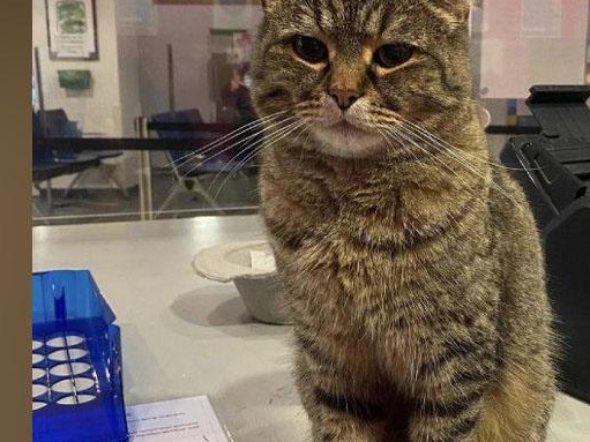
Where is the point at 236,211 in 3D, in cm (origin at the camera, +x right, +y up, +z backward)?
(-17, 3, -225)

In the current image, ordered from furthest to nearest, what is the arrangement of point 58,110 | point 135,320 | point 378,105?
point 58,110
point 135,320
point 378,105

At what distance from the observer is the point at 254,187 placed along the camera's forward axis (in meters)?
1.03

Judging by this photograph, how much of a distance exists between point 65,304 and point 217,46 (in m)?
1.58

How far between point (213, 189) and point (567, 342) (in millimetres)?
1236

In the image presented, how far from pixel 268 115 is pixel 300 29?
0.34 feet

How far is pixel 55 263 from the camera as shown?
1.74 m

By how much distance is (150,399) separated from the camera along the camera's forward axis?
3.92 ft

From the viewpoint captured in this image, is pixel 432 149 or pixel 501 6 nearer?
pixel 432 149

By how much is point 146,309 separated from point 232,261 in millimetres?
190

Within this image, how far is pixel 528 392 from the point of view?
0.91 metres

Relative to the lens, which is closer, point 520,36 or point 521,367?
point 521,367

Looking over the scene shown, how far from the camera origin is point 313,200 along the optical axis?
2.76 feet

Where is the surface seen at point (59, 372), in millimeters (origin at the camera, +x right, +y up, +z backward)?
(-311, -202, -1077)

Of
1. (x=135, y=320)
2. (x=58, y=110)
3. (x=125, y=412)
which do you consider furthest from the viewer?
(x=58, y=110)

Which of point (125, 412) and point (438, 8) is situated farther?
point (125, 412)

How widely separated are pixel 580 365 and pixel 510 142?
38 cm

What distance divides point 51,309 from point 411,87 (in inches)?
28.4

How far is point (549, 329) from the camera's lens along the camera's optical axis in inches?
39.4

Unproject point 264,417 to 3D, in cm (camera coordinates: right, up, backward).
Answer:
(-4, -28, -111)

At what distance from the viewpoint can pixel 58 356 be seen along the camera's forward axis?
112cm

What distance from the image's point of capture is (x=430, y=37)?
82 cm

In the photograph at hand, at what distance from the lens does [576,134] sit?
1215mm
